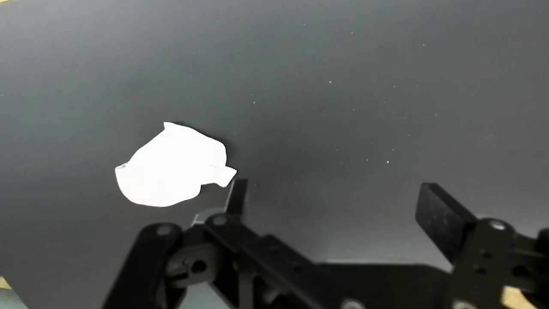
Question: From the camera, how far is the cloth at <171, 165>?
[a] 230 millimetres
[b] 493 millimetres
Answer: b

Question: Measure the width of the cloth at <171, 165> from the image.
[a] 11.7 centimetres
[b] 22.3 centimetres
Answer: a

